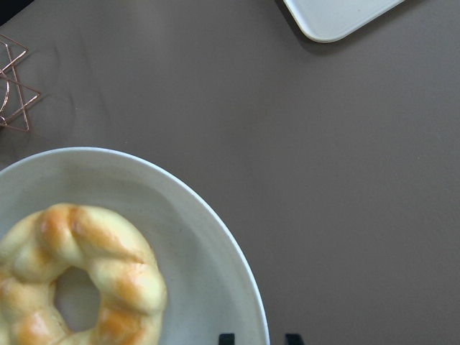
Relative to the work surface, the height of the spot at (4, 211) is 0.216 meters.
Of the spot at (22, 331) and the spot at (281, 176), the spot at (281, 176) is lower.
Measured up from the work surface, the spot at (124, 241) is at 0.211 meters.
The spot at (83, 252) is 0.212 meters above the work surface.
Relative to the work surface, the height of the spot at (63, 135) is 0.000 meters.
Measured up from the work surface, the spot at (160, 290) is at 0.199 meters.
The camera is 0.357 meters above the work surface.
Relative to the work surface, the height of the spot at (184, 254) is 0.185 meters.
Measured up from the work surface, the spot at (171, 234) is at 0.189 meters.
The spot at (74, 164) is 0.210 meters above the work surface.
